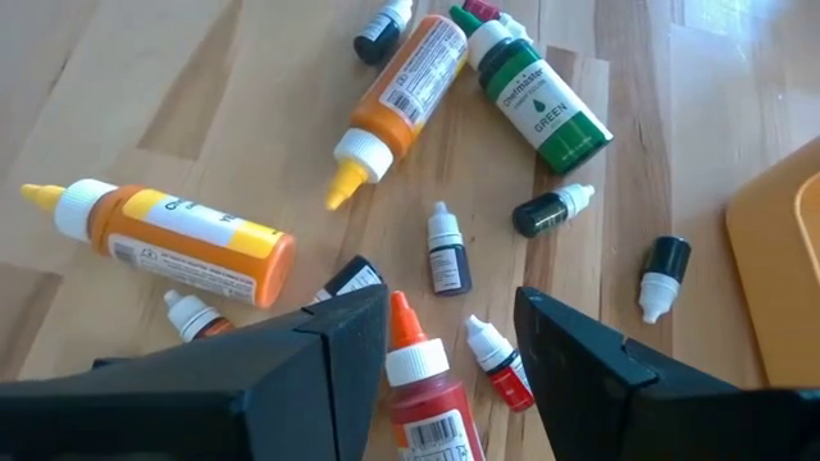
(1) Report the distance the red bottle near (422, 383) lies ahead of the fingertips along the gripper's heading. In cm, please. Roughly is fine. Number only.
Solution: 4
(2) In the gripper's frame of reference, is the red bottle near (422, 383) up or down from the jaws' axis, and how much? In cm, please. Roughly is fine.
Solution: 6 down
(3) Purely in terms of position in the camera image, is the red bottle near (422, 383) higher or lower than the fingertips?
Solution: lower
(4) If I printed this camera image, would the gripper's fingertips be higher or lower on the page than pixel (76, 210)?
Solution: lower
